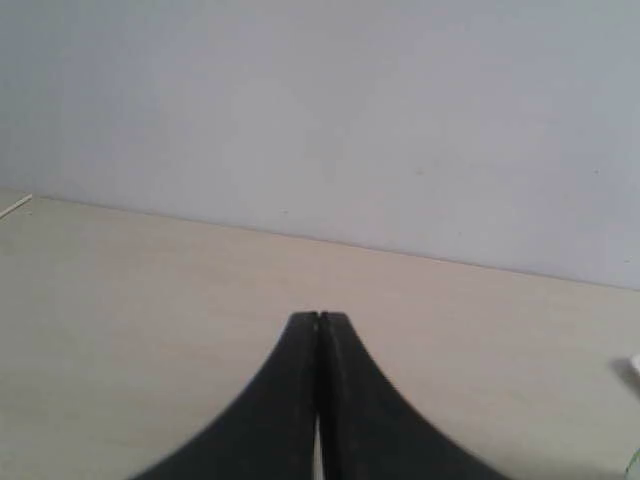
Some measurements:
What depth does the camera see the spot at (142, 354) at? I need it in cm.

Around 44.0 cm.

Is the spot at (170, 420) or the spot at (34, 131) the nearer one?

The spot at (170, 420).

How much distance separates the camera from the spot at (461, 314)? I need it in cm.

Around 57.7 cm.

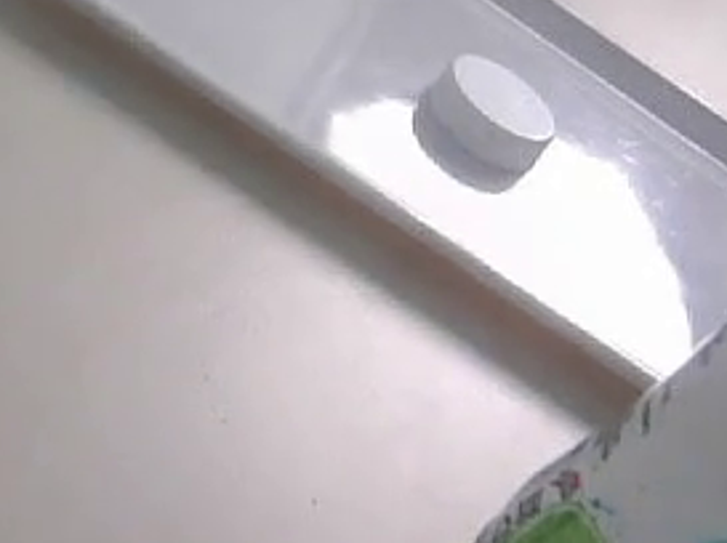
What depth does the camera see the spot at (528, 17) at? I need it in cm.

Around 47.7 cm.

Is the spot at (560, 230) or the spot at (544, 416) the nearer one?

The spot at (544, 416).

How much distance separates the camera from the spot at (304, 288)? I need it in cm.

Around 31.0 cm.

